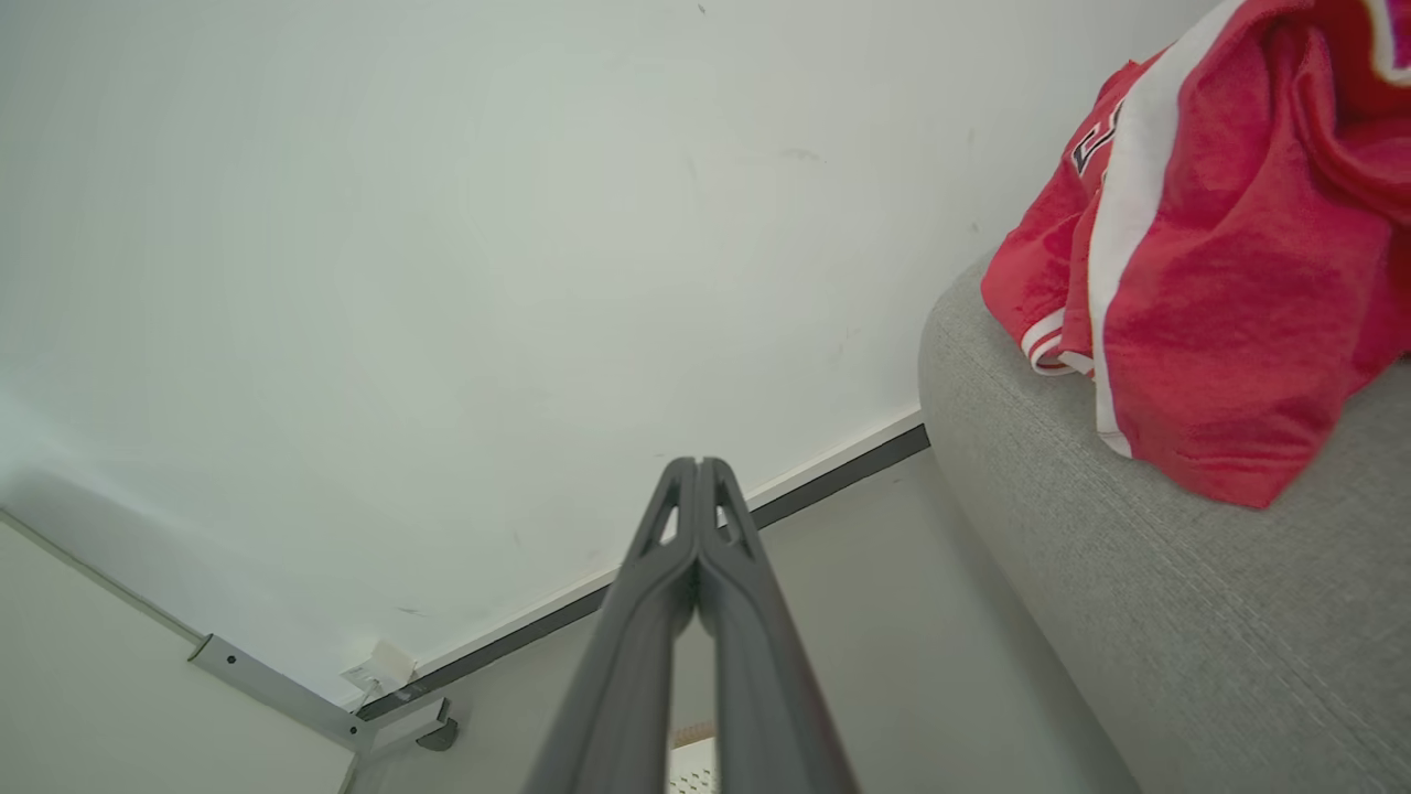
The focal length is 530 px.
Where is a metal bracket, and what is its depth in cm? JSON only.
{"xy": [404, 726], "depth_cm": 87.2}
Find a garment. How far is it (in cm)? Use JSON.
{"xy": [1197, 277], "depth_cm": 17.1}
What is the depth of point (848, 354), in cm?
68.5
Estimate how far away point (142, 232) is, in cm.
57.7
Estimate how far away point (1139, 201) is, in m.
0.194
